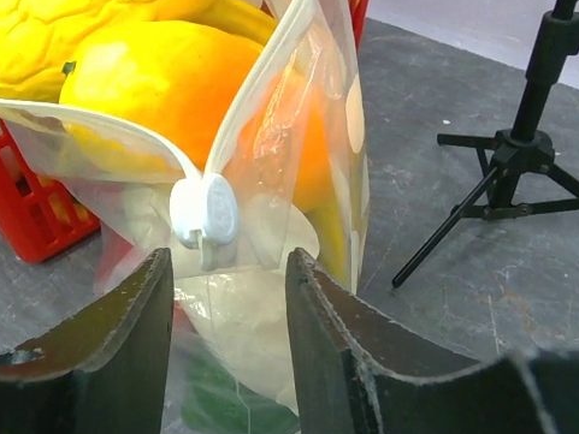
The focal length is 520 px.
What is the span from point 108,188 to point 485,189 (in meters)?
0.264

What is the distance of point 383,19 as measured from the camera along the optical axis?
2.395 feet

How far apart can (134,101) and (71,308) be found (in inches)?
9.21

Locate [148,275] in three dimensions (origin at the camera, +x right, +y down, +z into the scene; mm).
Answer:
(-32, 13, 116)

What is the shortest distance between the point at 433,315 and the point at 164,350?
252 millimetres

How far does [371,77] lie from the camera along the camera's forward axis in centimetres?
58.5

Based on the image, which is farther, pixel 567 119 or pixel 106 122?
pixel 567 119

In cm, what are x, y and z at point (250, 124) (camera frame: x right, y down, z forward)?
(-1.0, -2.4, 13.1)

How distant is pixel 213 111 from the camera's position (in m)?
0.162

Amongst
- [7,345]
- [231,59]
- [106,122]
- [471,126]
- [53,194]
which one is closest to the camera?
[106,122]

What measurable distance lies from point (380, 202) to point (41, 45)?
0.991 ft

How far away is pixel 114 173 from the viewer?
17.0 centimetres

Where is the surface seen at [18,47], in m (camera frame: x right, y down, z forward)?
(-0.094, -0.059, 0.170)

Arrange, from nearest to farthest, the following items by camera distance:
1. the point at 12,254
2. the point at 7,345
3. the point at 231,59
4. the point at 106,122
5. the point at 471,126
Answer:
the point at 106,122
the point at 231,59
the point at 7,345
the point at 12,254
the point at 471,126

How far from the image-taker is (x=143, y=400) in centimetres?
9.5

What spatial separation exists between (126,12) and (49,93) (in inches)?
1.59

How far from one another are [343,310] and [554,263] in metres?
0.322

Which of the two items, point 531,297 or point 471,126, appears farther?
point 471,126

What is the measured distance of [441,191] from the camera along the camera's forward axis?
432 mm

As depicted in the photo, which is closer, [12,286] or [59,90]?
[59,90]

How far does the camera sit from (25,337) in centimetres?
32.3

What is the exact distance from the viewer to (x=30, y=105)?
14.7 cm

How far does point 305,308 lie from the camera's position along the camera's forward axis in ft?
0.352
